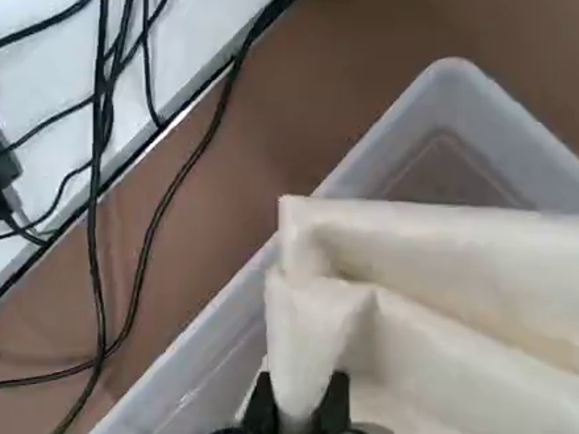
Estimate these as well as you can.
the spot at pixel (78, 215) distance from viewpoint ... 14.8 in
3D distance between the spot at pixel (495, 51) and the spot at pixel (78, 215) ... 11.8 in
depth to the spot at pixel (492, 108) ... 8.5 in
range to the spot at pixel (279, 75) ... 13.2 in
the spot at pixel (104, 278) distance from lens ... 14.5 in
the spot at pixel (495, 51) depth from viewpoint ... 11.9 in
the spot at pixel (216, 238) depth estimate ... 13.6 in
